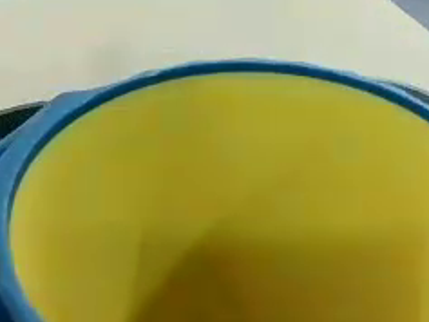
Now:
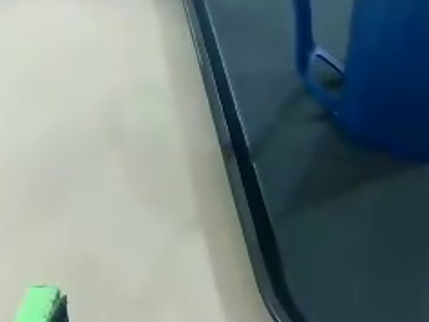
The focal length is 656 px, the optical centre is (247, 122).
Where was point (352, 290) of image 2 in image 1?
out of view
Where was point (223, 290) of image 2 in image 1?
out of view
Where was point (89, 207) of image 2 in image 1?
out of view
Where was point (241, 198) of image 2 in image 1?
out of view
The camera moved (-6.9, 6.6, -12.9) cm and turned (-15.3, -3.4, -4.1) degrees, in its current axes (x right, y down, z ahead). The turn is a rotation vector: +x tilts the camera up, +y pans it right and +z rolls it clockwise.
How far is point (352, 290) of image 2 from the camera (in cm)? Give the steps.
Match in image 1: out of view, so can't triangulate
Depth ≈ 24.9 cm
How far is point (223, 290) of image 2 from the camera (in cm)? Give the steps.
Match in image 1: out of view, so can't triangulate
Depth ≈ 24.6 cm
